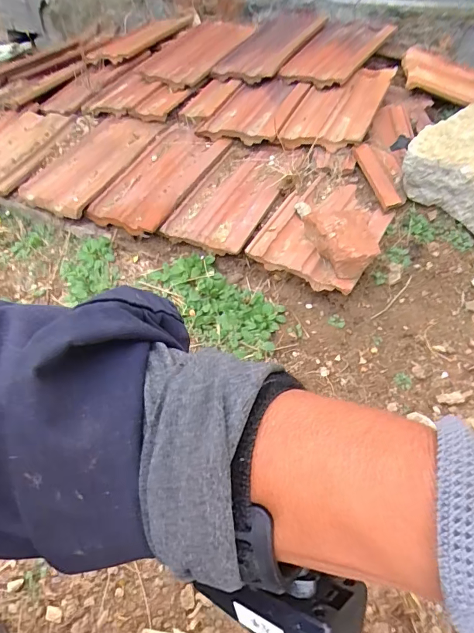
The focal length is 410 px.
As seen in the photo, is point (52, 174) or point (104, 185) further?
point (52, 174)

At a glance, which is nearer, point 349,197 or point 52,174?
point 349,197

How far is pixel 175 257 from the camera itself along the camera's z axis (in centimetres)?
90.8

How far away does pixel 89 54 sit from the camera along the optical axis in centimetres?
121.4

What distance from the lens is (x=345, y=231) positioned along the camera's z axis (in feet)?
2.397

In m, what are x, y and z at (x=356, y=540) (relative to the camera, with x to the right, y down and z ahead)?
(0.032, 0.061, 0.112)

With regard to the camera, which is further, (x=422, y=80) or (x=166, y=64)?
(x=166, y=64)

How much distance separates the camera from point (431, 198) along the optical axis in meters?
0.821

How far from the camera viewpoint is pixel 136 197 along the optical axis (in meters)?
0.937

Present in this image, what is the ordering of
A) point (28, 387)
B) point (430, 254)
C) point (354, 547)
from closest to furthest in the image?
point (354, 547), point (28, 387), point (430, 254)

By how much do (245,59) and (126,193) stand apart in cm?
53.2

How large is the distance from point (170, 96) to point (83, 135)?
10.40 inches

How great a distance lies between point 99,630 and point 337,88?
3.855 ft

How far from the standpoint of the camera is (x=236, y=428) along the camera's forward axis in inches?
5.06

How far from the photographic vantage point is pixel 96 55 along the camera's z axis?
3.915ft

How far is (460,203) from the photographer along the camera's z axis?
2.650 feet

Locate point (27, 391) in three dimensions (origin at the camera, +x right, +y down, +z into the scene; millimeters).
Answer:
(-72, 26, 143)

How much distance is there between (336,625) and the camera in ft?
0.477

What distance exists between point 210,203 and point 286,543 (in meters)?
0.846

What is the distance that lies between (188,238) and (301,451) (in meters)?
0.765

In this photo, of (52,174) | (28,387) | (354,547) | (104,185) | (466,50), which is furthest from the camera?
(466,50)

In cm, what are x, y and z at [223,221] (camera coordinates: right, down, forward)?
(-2.8, -20.2, 87.8)

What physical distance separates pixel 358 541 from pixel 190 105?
1.151 meters
